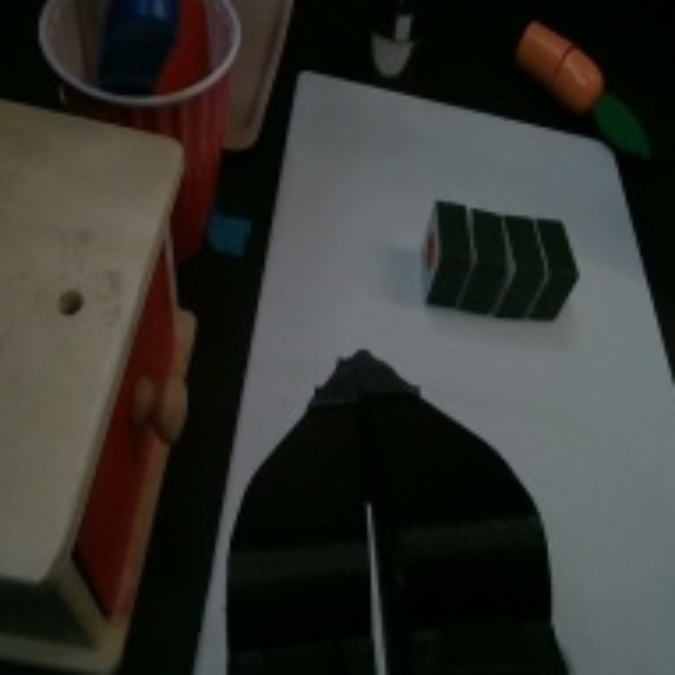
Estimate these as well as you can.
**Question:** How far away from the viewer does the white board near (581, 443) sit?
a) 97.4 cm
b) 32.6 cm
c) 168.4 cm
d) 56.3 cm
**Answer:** b

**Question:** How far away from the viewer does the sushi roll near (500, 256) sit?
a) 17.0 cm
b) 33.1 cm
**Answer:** b

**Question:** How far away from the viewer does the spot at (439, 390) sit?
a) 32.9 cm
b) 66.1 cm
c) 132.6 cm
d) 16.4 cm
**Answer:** a

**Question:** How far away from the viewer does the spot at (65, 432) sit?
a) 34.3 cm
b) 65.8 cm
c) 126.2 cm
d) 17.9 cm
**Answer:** d

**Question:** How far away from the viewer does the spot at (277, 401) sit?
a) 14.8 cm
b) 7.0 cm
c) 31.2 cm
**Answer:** c

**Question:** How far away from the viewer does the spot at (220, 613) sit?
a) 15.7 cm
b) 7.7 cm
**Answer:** b

